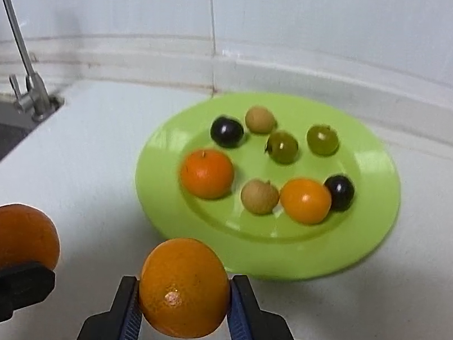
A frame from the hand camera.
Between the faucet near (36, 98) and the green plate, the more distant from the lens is the faucet.
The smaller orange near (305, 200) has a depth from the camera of 230 millimeters.
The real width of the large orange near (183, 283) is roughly 29 millimeters.
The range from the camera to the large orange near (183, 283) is 103 millimeters.
